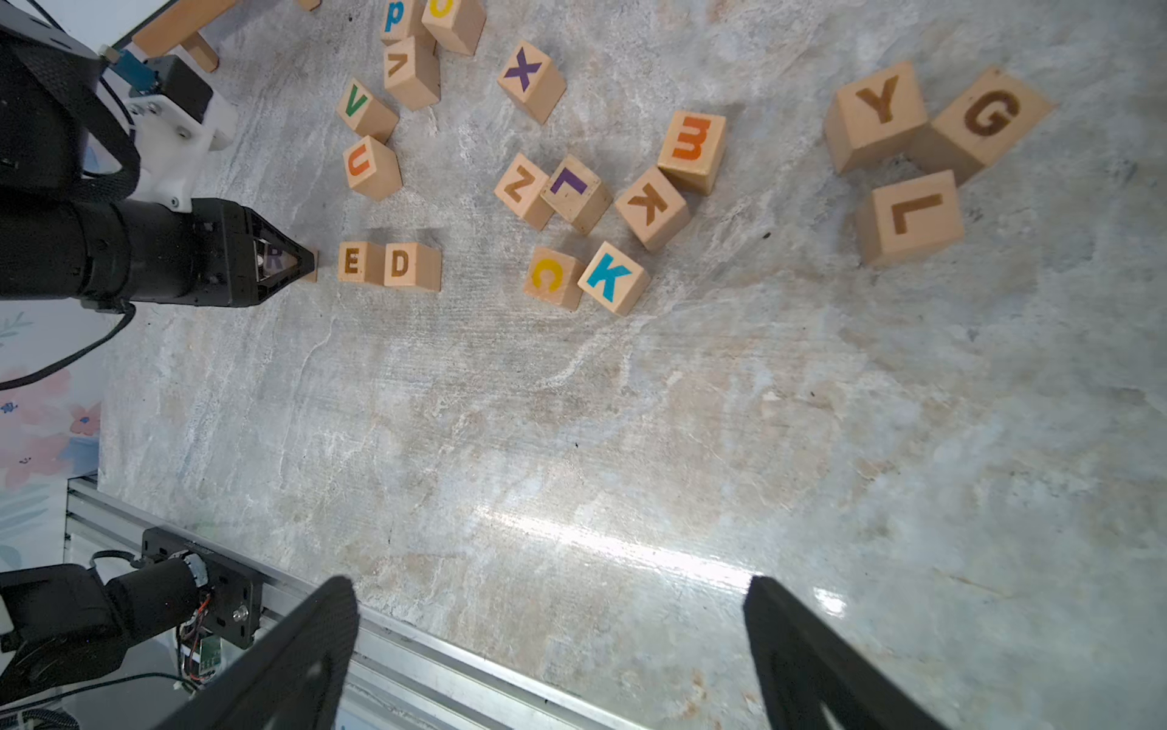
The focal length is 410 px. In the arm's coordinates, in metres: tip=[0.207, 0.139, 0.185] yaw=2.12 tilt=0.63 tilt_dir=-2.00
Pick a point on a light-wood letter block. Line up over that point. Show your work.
Light-wood letter block: at (577, 193)
Going straight down, the gripper lands at: (665, 464)
Error right in the picture ≈ -0.047 m
Error up in the picture ≈ 0.154 m
Picture right, in the arm's axes = (cos(yaw), sin(yaw)) = (cos(2.12), sin(2.12)) = (-0.522, 0.853)
Picture up, in the arm's axes = (-sin(yaw), cos(yaw)) = (-0.853, -0.522)
Move = error right × picture right + error up × picture up = -0.047 × (-0.522, 0.853) + 0.154 × (-0.853, -0.522) = (-0.107, -0.120) m
New position = tip + move = (0.207, 0.139) + (-0.107, -0.120) = (0.100, 0.019) m
Distance to move = √((-0.107)² + (-0.120)²) = 0.161 m
Lined up before the move (within 0.02 m)? 0.161 ≥ 0.02, so no
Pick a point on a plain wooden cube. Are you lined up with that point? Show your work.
Plain wooden cube: at (532, 82)
Going straight down, the gripper lands at: (665, 464)
Error right in the picture ≈ -0.077 m
Error up in the picture ≈ 0.227 m
Picture right, in the arm's axes = (cos(yaw), sin(yaw)) = (cos(2.12), sin(2.12)) = (-0.522, 0.853)
Picture up, in the arm's axes = (-sin(yaw), cos(yaw)) = (-0.853, -0.522)
Move = error right × picture right + error up × picture up = -0.077 × (-0.522, 0.853) + 0.227 × (-0.853, -0.522) = (-0.153, -0.184) m
New position = tip + move = (0.207, 0.139) + (-0.153, -0.184) = (0.054, -0.045) m
Distance to move = √((-0.153)² + (-0.184)²) = 0.239 m
Lined up (within 0.02 m)? 0.239 ≥ 0.02, so no
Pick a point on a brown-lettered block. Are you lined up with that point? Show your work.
Brown-lettered block: at (998, 110)
Going straight down, the gripper lands at: (665, 464)
Error right in the picture ≈ 0.145 m
Error up in the picture ≈ 0.157 m
Picture right, in the arm's axes = (cos(yaw), sin(yaw)) = (cos(2.12), sin(2.12)) = (-0.522, 0.853)
Picture up, in the arm's axes = (-sin(yaw), cos(yaw)) = (-0.853, -0.522)
Move = error right × picture right + error up × picture up = 0.145 × (-0.522, 0.853) + 0.157 × (-0.853, -0.522) = (-0.210, 0.042) m
New position = tip + move = (0.207, 0.139) + (-0.210, 0.042) = (-0.003, 0.181) m
Distance to move = √((-0.210)² + 0.042²) = 0.214 m
Lined up (within 0.02 m)? 0.214 ≥ 0.02, so no
